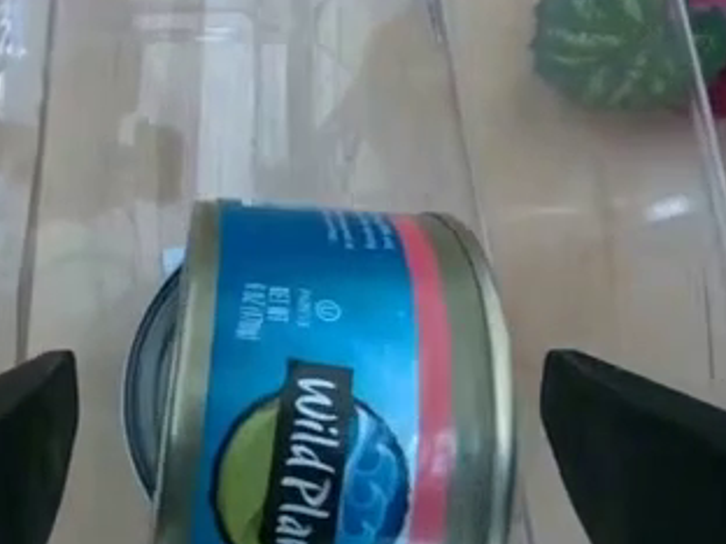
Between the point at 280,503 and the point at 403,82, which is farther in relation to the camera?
the point at 403,82

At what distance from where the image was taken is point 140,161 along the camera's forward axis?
0.682 ft

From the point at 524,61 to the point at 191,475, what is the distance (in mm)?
202

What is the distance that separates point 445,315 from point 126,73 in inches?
5.72

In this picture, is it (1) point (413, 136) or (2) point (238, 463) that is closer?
(2) point (238, 463)

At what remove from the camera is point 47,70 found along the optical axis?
0.667 feet

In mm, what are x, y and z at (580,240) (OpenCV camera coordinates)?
(67, -10, 250)

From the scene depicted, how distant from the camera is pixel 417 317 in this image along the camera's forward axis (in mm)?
107

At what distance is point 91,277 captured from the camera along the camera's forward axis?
198mm

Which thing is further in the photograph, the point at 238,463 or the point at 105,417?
the point at 105,417

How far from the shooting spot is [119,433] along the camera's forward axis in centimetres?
19.4

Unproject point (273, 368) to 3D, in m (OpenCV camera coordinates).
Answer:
(-0.012, 0.013, 0.098)

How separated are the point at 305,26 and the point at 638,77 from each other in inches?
3.89

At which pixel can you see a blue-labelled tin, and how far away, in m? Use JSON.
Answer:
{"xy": [324, 426], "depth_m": 0.097}

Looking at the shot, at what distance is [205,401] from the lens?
3.75 inches

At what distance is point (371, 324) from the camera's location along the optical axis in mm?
104

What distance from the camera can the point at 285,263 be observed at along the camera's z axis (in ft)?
0.353

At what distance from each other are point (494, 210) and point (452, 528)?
0.506 ft
